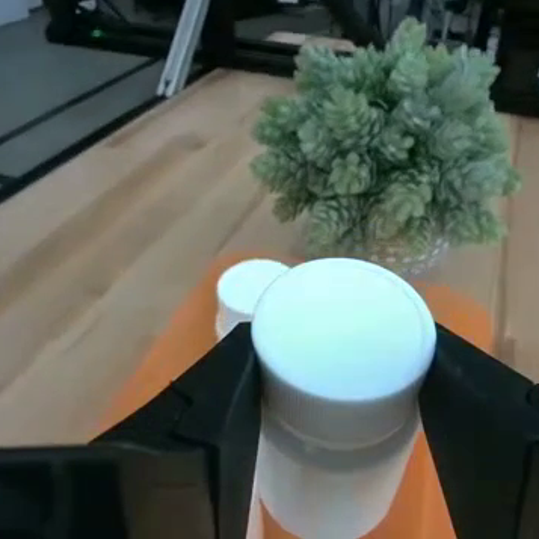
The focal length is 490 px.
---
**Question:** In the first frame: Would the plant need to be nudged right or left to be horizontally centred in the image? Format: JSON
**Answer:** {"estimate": "left"}

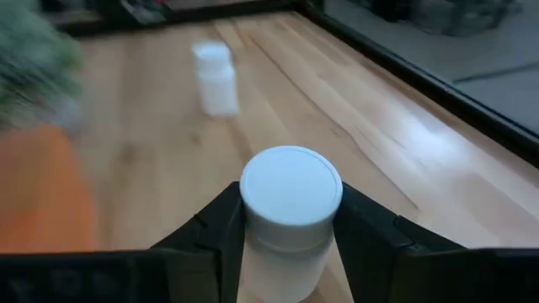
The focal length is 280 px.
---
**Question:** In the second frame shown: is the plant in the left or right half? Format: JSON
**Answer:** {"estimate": "left"}

